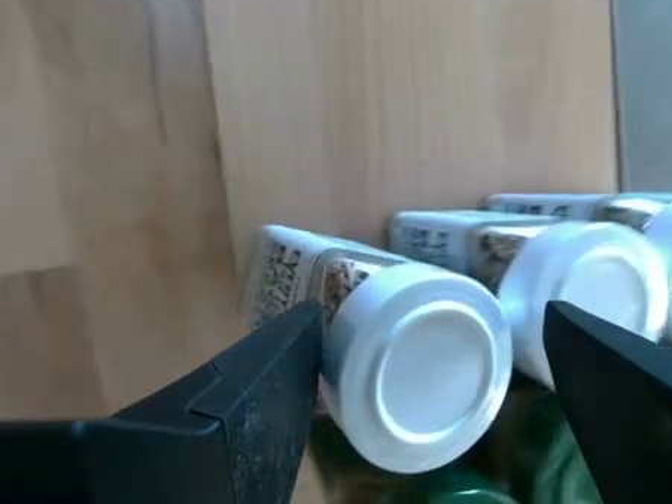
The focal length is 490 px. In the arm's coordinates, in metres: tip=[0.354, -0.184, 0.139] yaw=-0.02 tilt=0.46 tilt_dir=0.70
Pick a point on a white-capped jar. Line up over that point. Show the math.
White-capped jar: at (416, 340)
Going straight down, the gripper lands at: (437, 320)
Offset right in the picture: about -0.008 m
Offset up in the picture: about -0.002 m
Picture right, in the arm's axes = (cos(yaw), sin(yaw)) = (cos(-0.02), sin(-0.02)) = (1.000, -0.020)
Picture up, in the arm's axes = (-sin(yaw), cos(yaw)) = (0.020, 1.000)
Move = offset right * picture right + offset up * picture up = -0.008 * (1.000, -0.020) + (-0.002) * (0.020, 1.000) = (-0.008, -0.002) m
Goal = tip + move = (0.354, -0.184) + (-0.008, -0.002) = (0.346, -0.186) m
Distance to move = sqrt((-0.008)^2 + (-0.002)^2) = 0.008 m
Lined up to begin with (within 0.02 m)? 0.008 < 0.02, so yes
